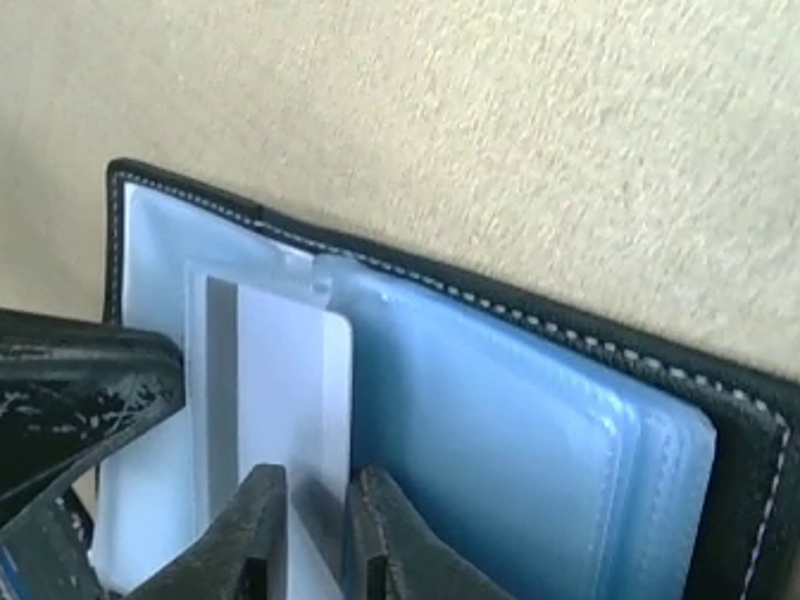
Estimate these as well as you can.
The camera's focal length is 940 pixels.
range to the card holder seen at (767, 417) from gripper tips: 7.0 cm
